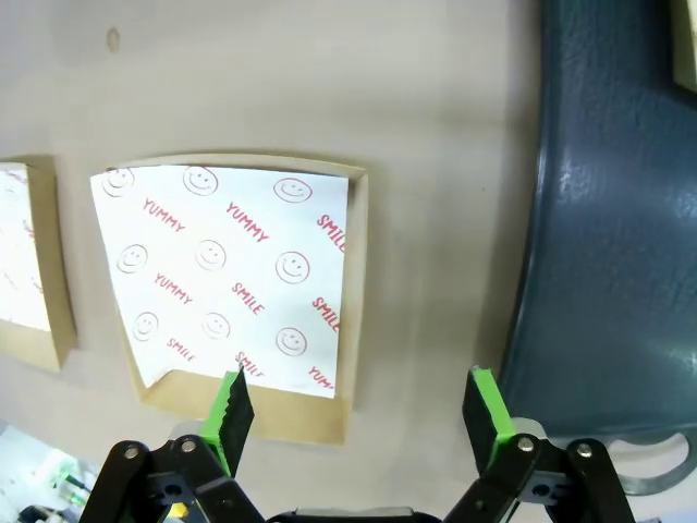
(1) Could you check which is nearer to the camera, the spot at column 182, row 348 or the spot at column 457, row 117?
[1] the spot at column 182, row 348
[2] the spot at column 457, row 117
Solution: [2] the spot at column 457, row 117
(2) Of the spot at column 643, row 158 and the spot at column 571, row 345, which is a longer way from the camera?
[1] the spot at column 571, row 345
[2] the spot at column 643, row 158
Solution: [1] the spot at column 571, row 345
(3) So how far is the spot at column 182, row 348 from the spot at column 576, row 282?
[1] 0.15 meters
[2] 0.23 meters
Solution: [2] 0.23 meters
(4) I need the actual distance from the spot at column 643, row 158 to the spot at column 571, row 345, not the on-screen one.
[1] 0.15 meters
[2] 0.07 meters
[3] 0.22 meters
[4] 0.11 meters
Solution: [4] 0.11 meters
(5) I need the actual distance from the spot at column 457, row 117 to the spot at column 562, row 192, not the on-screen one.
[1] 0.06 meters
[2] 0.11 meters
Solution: [1] 0.06 meters
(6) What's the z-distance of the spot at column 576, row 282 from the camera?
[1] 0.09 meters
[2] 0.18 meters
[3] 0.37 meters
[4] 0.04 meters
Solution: [2] 0.18 meters
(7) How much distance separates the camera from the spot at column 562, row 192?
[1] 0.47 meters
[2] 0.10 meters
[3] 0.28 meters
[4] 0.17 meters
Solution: [4] 0.17 meters
